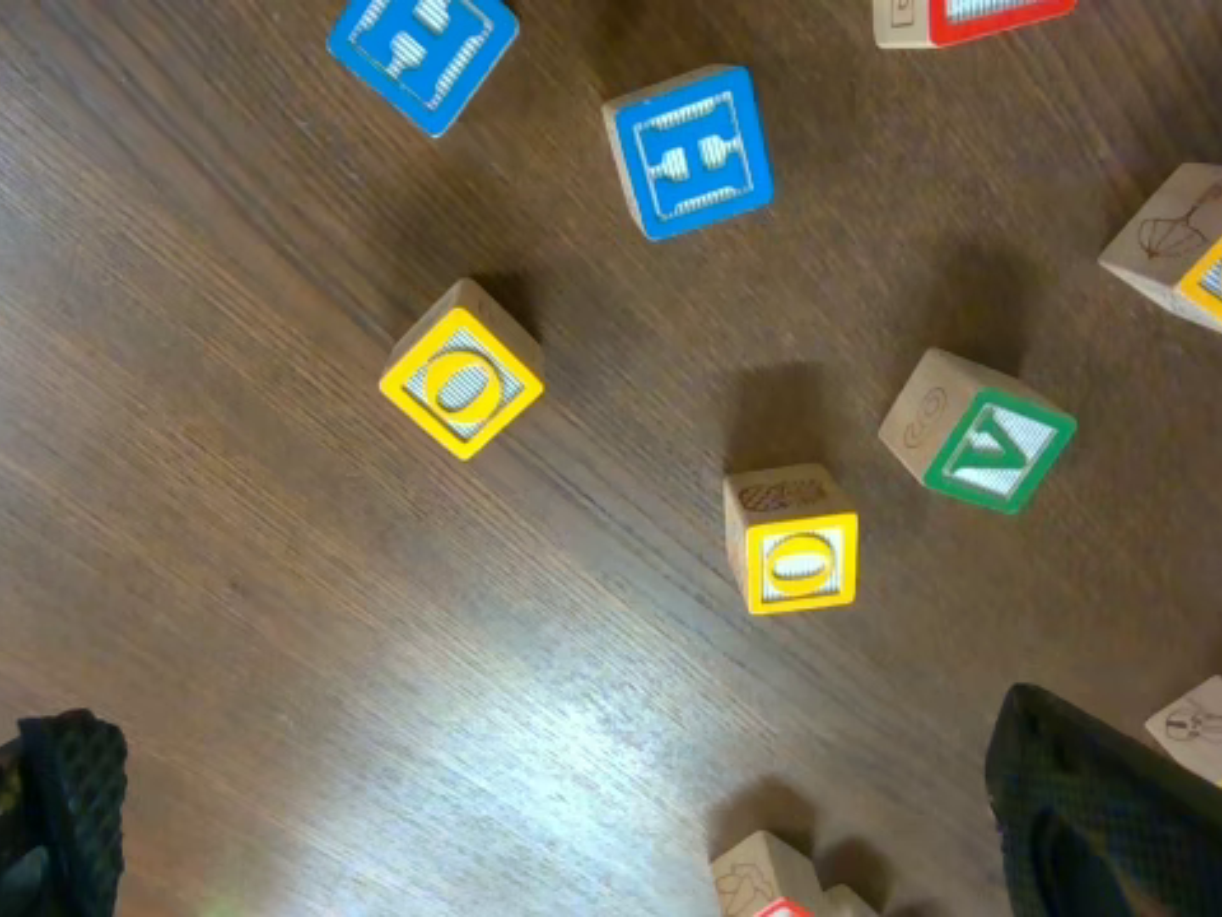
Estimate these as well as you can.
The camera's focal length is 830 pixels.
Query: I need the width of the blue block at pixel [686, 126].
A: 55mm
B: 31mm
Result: B: 31mm
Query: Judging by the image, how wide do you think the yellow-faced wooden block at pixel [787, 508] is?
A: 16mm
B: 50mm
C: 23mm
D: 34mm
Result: D: 34mm
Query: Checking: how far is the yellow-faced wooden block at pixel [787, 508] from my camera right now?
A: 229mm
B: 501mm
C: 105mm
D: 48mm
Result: A: 229mm
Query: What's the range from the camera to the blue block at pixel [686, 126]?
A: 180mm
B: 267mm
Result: A: 180mm
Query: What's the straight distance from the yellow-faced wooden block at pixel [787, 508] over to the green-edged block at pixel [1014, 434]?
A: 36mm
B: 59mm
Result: B: 59mm
